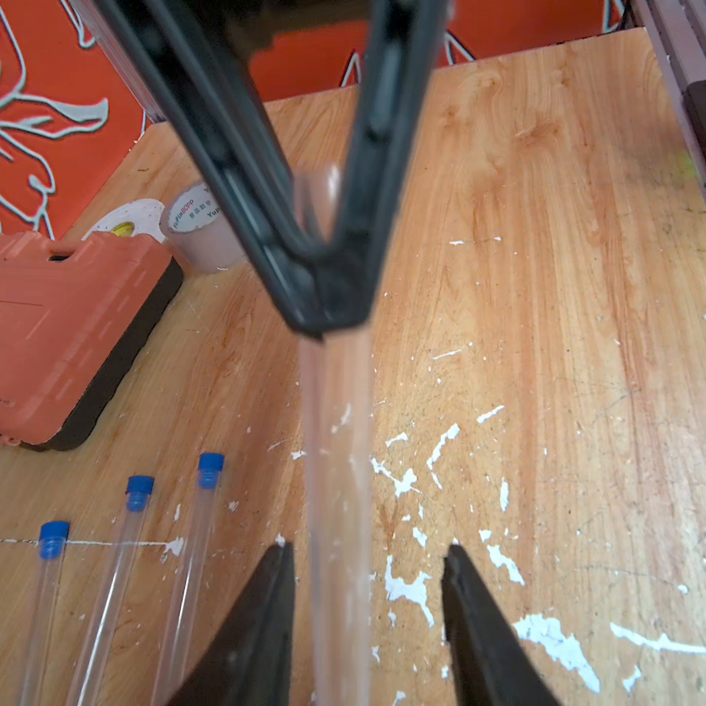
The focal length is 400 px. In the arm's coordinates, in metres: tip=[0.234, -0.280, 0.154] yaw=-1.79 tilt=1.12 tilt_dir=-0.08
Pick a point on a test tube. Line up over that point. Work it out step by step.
Test tube: at (110, 596)
Spot straight below the gripper: (447, 610)
Error right in the image ≈ -0.215 m
Error up in the image ≈ 0.012 m
Image right, in the arm's axes = (cos(yaw), sin(yaw)) = (cos(-1.79), sin(-1.79)) = (-0.217, -0.976)
Image up, in the arm's axes = (-sin(yaw), cos(yaw)) = (0.976, -0.217)
Move = error right × image right + error up × image up = -0.215 × (-0.217, -0.976) + 0.012 × (0.976, -0.217) = (0.058, 0.207) m
Goal = tip + move = (0.234, -0.280) + (0.058, 0.207) = (0.292, -0.073) m
Length of the move = √(0.058² + 0.207²) = 0.215 m
Lined up before the move (within 0.02 m)? 0.215 ≥ 0.02, so no
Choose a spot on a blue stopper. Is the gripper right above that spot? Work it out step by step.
Blue stopper: at (208, 459)
Spot straight below the gripper: (447, 610)
Error right in the image ≈ -0.156 m
Error up in the image ≈ 0.087 m
Image right, in the arm's axes = (cos(yaw), sin(yaw)) = (cos(-1.79), sin(-1.79)) = (-0.217, -0.976)
Image up, in the arm's axes = (-sin(yaw), cos(yaw)) = (0.976, -0.217)
Move = error right × image right + error up × image up = -0.156 × (-0.217, -0.976) + 0.087 × (0.976, -0.217) = (0.119, 0.133) m
Goal = tip + move = (0.234, -0.280) + (0.119, 0.133) = (0.353, -0.147) m
Length of the move = √(0.119² + 0.133²) = 0.178 m
Lined up (within 0.02 m)? 0.178 ≥ 0.02, so no
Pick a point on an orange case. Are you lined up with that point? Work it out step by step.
Orange case: at (8, 359)
Spot straight below the gripper: (447, 610)
Error right in the image ≈ -0.333 m
Error up in the image ≈ 0.168 m
Image right, in the arm's axes = (cos(yaw), sin(yaw)) = (cos(-1.79), sin(-1.79)) = (-0.217, -0.976)
Image up, in the arm's axes = (-sin(yaw), cos(yaw)) = (0.976, -0.217)
Move = error right × image right + error up × image up = -0.333 × (-0.217, -0.976) + 0.168 × (0.976, -0.217) = (0.236, 0.289) m
Goal = tip + move = (0.234, -0.280) + (0.236, 0.289) = (0.470, 0.009) m
Length of the move = √(0.236² + 0.289²) = 0.373 m
Lined up (within 0.02 m)? 0.373 ≥ 0.02, so no
